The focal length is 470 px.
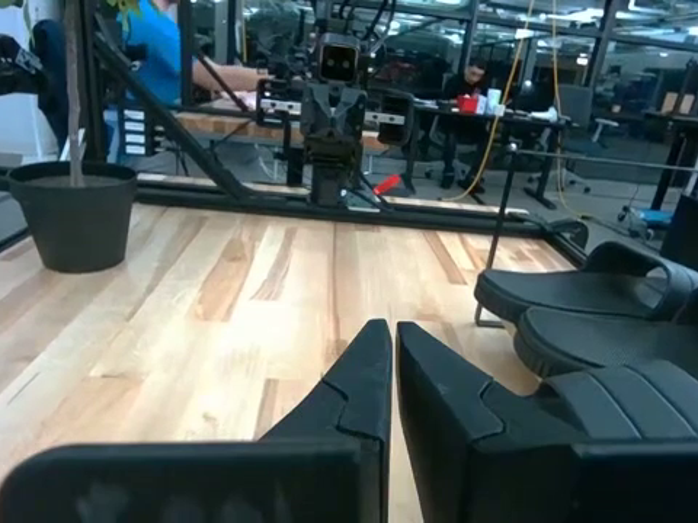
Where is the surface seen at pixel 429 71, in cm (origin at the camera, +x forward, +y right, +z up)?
(435.2, 75.1, 175.9)

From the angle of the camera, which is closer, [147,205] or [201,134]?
[147,205]

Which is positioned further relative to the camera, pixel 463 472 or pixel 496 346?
pixel 496 346

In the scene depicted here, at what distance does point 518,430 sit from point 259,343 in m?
0.374

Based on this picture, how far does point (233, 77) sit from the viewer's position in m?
2.029

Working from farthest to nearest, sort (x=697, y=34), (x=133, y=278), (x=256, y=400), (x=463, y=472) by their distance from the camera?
(x=697, y=34)
(x=133, y=278)
(x=256, y=400)
(x=463, y=472)

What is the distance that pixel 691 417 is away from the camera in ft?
0.717

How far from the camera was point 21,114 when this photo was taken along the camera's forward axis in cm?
358.5

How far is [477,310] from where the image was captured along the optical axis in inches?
19.63

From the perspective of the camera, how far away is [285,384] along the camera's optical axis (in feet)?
1.210

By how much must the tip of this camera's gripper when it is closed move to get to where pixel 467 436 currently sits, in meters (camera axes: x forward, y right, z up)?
(-0.049, 0.002, -0.005)

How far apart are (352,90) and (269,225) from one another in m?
0.249

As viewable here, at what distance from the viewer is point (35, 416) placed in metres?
0.311

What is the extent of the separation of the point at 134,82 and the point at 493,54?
4.337 metres

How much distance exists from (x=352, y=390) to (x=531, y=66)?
4.957 metres

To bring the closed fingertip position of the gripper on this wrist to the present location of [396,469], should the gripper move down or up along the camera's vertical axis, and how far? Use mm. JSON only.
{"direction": "down", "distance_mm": 114}

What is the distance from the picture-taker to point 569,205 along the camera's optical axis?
4312mm

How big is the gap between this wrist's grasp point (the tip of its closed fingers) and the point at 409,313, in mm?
393

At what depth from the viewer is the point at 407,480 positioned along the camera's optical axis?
0.293m

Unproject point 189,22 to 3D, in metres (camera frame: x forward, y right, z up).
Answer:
(1.650, -0.556, 0.837)

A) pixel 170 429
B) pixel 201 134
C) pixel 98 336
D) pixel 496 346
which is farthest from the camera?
pixel 201 134

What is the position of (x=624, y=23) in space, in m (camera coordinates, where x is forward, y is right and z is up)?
(4.219, 2.519, 2.171)

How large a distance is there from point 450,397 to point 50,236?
1.702ft

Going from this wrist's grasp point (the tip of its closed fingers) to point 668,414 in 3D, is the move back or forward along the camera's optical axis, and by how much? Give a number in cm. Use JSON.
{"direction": "forward", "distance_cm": 11.2}

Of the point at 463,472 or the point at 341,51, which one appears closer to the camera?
the point at 463,472

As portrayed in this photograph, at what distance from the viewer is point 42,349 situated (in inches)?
14.83

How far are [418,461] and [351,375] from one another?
0.022 meters
